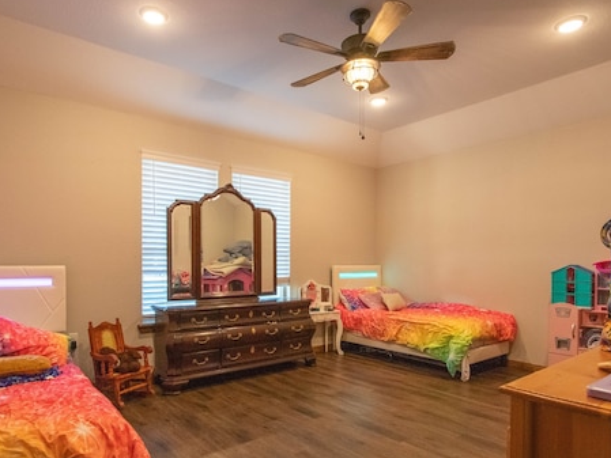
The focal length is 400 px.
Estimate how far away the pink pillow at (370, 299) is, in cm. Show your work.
Edges: (359, 292), (385, 308)
Real span ≈ 42.6 cm
Apparent span = √((385 − 359)² + (308 − 292)²) = 31 px
Distance = focal length × real span / apparent span = 400 × 42.6 / 31 = 549.7 cm
